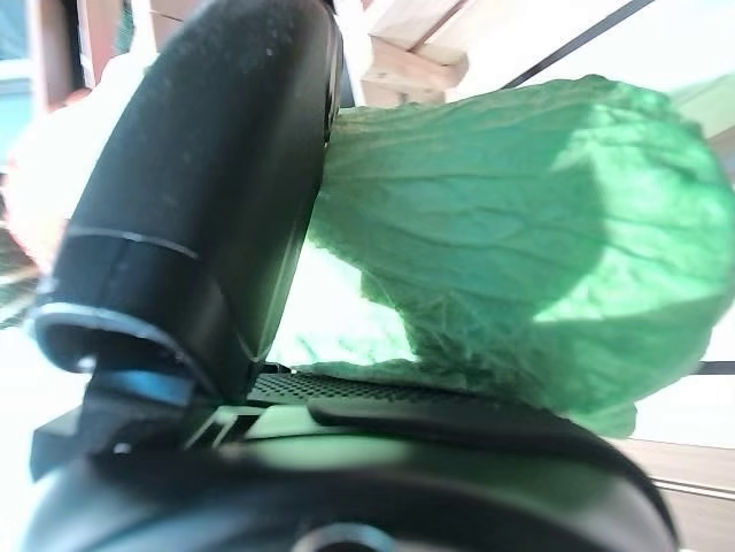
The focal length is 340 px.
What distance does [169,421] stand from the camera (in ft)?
0.160

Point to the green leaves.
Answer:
[505,242]
